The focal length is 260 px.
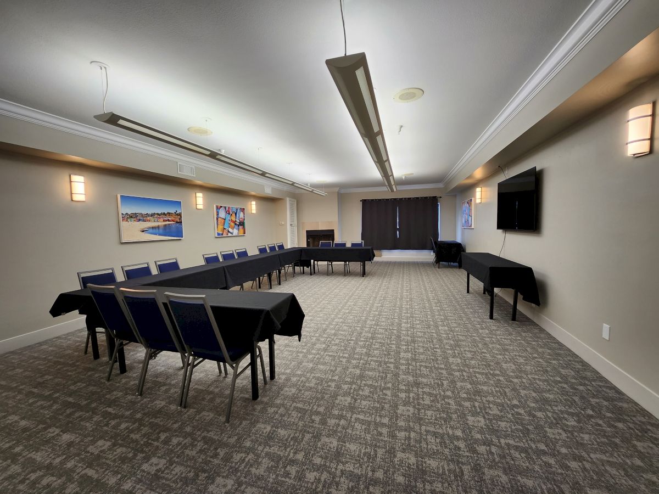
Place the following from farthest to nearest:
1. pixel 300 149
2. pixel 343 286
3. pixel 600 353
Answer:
1. pixel 343 286
2. pixel 300 149
3. pixel 600 353

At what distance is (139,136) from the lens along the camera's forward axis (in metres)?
3.88

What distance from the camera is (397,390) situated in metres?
2.08

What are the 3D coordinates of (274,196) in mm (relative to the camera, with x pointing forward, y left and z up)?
(8273, 1785, 1643)

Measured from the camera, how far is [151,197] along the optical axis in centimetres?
482

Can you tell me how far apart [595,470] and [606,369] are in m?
1.29

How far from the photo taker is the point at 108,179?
161 inches

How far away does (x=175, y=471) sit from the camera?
141cm

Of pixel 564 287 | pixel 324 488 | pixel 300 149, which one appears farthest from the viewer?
pixel 300 149

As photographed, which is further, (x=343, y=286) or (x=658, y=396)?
(x=343, y=286)

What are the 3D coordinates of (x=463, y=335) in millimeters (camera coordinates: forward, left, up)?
(3072, -1606, -1065)

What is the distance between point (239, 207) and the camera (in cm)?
730

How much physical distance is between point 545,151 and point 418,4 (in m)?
2.68

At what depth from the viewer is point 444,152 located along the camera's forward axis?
5.28 m

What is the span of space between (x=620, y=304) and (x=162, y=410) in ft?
12.1

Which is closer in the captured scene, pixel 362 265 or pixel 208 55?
pixel 208 55

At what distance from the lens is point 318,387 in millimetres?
2143

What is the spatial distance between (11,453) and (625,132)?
4.81m

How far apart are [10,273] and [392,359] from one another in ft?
14.8

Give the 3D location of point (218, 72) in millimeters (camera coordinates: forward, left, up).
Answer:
(2377, 1028, 1625)

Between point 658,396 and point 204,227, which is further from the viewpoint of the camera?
point 204,227

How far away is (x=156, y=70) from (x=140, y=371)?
9.09ft

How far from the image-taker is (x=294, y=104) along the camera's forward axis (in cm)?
301
